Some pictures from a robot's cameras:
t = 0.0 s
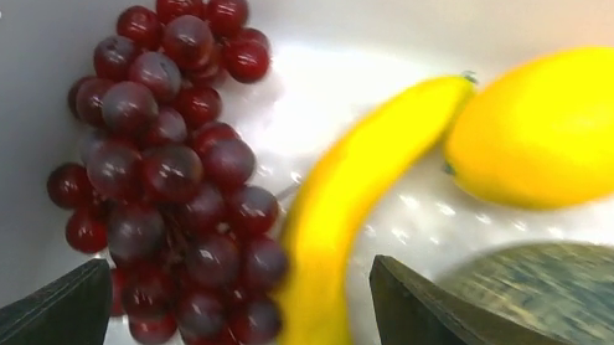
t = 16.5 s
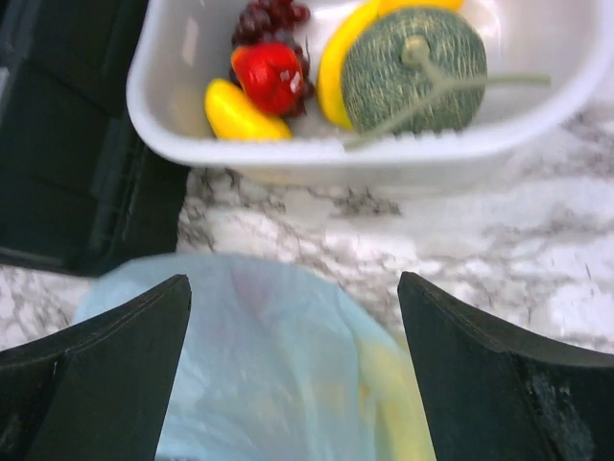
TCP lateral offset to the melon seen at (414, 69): right by 8.5 centimeters
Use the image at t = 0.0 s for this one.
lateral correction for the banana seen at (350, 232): right
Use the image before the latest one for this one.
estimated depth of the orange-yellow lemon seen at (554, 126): 18.4 centimeters
